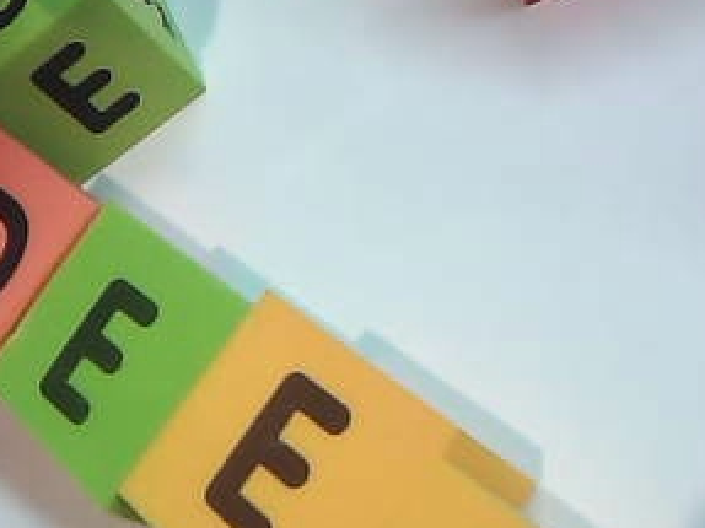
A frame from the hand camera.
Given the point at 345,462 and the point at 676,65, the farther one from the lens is the point at 676,65.
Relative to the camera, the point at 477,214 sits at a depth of twenty-six centimetres.
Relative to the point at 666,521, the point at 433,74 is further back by six centimetres.
